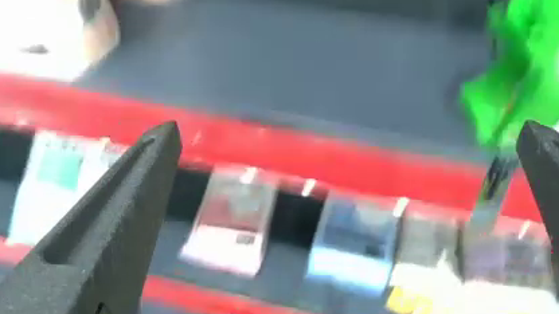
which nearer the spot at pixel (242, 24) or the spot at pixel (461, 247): The spot at pixel (242, 24).
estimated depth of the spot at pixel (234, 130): 0.31 m.
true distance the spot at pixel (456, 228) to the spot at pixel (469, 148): 0.42 m.
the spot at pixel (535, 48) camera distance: 0.22 m.
